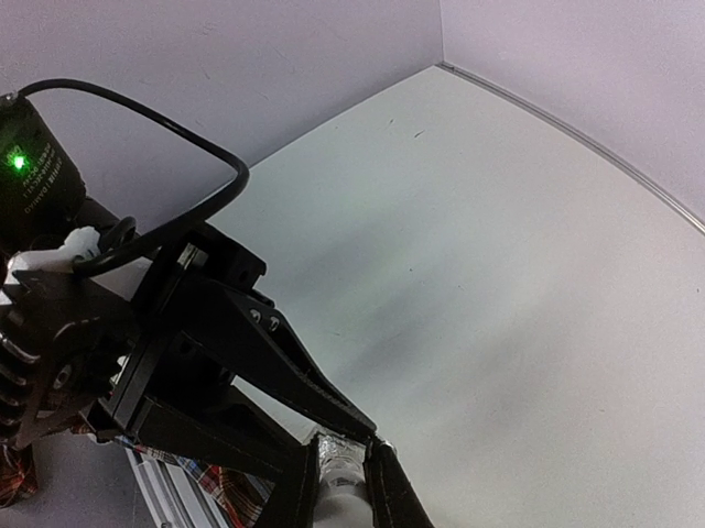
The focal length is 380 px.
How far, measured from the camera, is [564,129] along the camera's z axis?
1.807 feet

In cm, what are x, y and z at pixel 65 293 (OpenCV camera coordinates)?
(-6.3, 0.6, 6.9)

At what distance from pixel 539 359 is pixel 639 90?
425mm

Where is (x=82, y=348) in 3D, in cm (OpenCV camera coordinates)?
(-5.8, 1.8, 6.9)

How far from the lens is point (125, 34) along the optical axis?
392mm

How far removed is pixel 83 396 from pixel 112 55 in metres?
0.52

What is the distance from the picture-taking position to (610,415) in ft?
1.02

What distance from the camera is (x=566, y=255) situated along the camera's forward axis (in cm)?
42.2

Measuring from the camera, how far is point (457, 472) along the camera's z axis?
1.060ft

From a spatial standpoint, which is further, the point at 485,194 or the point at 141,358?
the point at 485,194

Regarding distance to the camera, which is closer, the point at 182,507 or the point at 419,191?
the point at 182,507

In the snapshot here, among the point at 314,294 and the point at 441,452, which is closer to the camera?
the point at 441,452

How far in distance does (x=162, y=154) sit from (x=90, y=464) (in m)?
0.47

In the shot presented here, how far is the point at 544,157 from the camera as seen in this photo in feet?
1.69

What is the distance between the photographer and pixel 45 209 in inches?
4.91

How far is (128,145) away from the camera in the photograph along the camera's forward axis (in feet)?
1.62

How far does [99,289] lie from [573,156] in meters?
0.62
